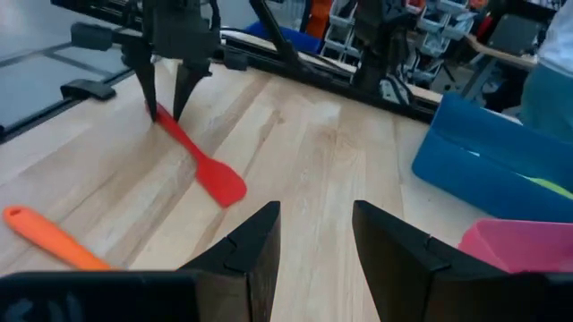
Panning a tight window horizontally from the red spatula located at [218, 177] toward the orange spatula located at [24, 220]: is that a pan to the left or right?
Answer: left
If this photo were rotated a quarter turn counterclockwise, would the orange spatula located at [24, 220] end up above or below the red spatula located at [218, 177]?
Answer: below
